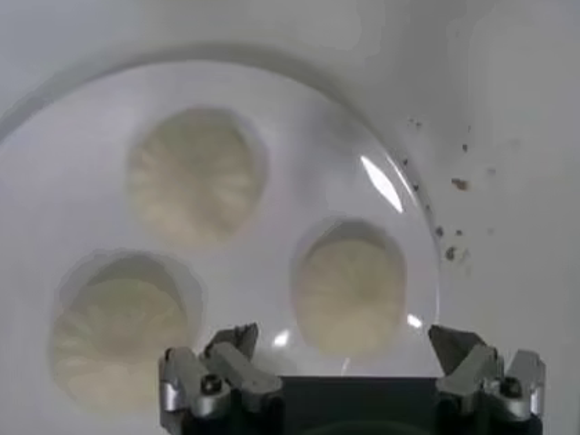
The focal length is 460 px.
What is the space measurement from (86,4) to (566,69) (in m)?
0.367

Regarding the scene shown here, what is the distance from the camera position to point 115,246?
29.6cm

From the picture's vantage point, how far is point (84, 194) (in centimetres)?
29.0

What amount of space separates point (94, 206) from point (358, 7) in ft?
0.752

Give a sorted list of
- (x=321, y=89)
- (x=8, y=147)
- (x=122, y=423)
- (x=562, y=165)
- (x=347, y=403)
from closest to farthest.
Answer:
(x=347, y=403) → (x=8, y=147) → (x=122, y=423) → (x=321, y=89) → (x=562, y=165)

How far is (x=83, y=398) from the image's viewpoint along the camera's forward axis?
0.291 metres

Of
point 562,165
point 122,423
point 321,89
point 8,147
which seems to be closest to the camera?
point 8,147

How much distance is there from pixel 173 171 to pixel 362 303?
15.8cm

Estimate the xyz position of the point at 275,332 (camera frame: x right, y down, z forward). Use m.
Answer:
(-0.010, 0.080, 0.319)

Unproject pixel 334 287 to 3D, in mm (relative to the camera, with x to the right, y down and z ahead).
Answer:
(33, 50, 324)

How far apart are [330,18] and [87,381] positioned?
294 millimetres

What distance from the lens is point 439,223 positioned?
34.6 cm

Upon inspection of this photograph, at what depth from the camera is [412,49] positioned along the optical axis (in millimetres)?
344

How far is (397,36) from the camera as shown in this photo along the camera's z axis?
34.1cm

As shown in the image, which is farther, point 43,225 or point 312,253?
point 312,253

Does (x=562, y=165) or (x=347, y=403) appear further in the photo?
(x=562, y=165)

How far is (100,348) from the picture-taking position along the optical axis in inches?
11.56

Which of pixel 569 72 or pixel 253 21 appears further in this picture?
pixel 569 72

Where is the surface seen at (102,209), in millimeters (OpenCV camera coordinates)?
(-116, -5, 294)

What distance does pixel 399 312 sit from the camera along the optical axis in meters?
0.329

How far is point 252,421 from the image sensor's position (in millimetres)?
140

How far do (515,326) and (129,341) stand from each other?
29.4cm

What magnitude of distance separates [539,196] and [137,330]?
0.323 meters
